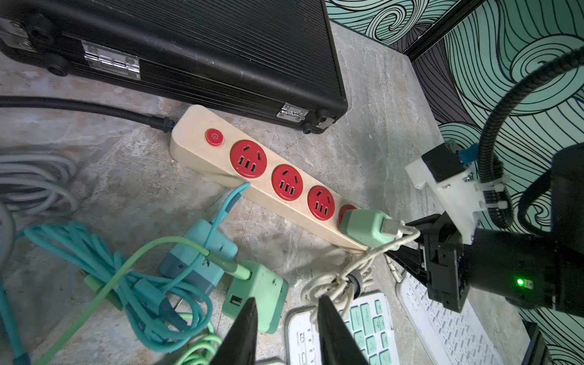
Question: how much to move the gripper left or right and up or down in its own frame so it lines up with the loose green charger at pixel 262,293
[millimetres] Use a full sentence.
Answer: To center the loose green charger at pixel 262,293 on the tool axis, the gripper moves 20 mm to the left and 53 mm down.

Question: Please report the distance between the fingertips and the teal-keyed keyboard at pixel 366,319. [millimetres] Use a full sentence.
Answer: Measured at the fingertips, my distance to the teal-keyed keyboard is 194 mm.

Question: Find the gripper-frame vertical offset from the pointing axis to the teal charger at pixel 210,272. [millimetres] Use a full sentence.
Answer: The gripper's vertical error to the teal charger at pixel 210,272, expressed in its own frame, is 35 mm down.

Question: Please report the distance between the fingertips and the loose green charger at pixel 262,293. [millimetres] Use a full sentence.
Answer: Measured at the fingertips, my distance to the loose green charger at pixel 262,293 is 71 mm.

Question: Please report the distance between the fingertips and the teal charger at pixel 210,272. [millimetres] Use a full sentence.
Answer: Measured at the fingertips, my distance to the teal charger at pixel 210,272 is 83 mm.

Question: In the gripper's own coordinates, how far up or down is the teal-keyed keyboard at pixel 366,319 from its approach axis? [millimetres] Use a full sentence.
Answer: The TCP, moving up or down in the end effector's frame to center on the teal-keyed keyboard at pixel 366,319, needs to go 149 mm down.

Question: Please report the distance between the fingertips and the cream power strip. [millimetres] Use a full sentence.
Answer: Measured at the fingertips, my distance to the cream power strip is 117 mm.

